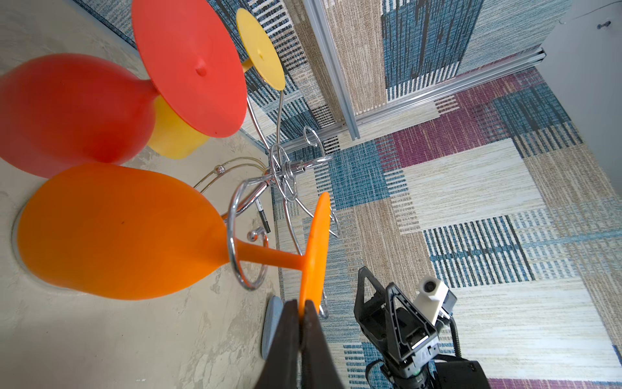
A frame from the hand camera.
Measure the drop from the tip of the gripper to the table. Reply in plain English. To bring its tips level with the table, the hand must descend 36 centimeters.
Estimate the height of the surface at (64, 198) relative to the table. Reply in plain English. Measured up from the table, the surface at (64, 198) is at 24 centimeters.
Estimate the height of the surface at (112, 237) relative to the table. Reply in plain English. The surface at (112, 237) is 27 centimeters above the table.
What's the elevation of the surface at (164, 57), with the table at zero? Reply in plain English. Measured up from the table, the surface at (164, 57) is at 32 centimeters.
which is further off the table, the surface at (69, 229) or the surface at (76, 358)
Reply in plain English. Of the surface at (69, 229) and the surface at (76, 358), the surface at (69, 229) is higher.
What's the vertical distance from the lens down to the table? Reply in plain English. The camera is 40 centimeters above the table.
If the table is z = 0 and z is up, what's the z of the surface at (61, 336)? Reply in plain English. Relative to the table, the height of the surface at (61, 336) is 0 centimeters.
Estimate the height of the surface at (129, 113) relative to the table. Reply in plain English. Relative to the table, the height of the surface at (129, 113) is 26 centimeters.
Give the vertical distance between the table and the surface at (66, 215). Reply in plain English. Measured up from the table, the surface at (66, 215) is at 24 centimeters.
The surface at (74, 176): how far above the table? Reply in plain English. The surface at (74, 176) is 24 centimeters above the table.
